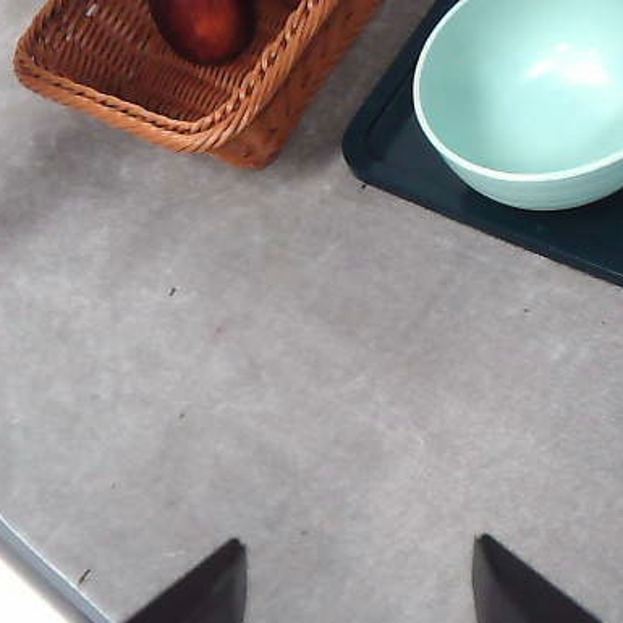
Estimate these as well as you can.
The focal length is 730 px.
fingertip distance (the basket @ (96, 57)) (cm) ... 44.5
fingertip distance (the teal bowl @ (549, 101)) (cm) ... 31.0
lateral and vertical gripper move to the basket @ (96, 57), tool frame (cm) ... left by 16.4 and up by 9.8
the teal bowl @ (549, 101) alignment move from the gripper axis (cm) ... right by 9.5 and up by 7.3
